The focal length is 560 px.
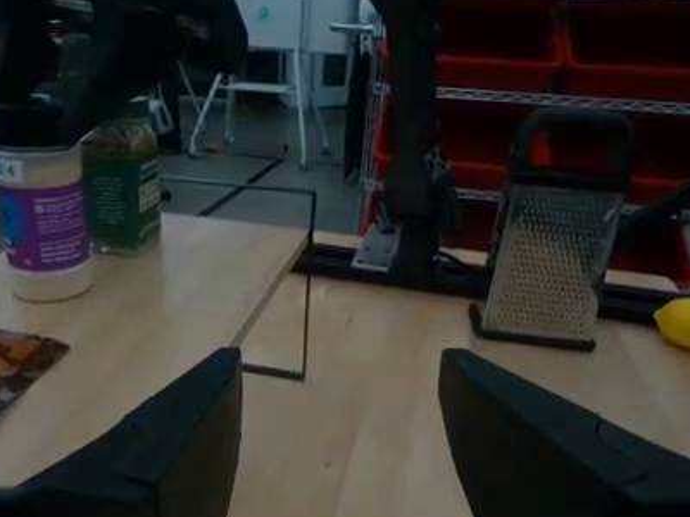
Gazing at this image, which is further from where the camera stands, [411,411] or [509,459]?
[411,411]

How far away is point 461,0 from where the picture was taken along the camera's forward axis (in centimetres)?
195.4

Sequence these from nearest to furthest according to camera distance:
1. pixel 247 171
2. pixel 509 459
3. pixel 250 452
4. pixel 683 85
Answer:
1. pixel 509 459
2. pixel 250 452
3. pixel 683 85
4. pixel 247 171

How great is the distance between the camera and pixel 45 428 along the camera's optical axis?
0.215 meters

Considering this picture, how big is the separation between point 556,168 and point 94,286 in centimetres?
46.5

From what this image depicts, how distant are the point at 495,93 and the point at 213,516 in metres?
2.049

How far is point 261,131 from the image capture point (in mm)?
5396

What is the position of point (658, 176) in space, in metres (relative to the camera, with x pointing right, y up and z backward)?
(1.054, 0.275, -1.997)

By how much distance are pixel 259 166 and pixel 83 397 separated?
461.3 cm

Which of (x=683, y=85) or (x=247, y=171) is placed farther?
(x=247, y=171)

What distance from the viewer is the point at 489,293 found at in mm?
625

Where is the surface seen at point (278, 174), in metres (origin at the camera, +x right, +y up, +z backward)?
(-0.547, 0.675, -4.535)

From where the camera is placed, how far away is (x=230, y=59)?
1.039 ft

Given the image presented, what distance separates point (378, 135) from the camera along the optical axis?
2.080 m

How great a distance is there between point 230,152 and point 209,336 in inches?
196.34

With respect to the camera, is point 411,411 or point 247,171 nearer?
point 411,411

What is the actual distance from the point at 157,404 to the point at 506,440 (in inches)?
1.98

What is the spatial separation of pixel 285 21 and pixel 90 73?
474.0 cm

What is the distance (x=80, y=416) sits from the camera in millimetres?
225

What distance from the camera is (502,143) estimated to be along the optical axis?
209.8cm

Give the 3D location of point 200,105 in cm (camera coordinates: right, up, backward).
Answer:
(-136.8, 144.1, -522.9)

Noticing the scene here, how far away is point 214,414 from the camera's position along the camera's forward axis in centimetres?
7.8

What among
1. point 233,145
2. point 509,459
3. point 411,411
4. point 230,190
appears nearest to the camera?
point 509,459
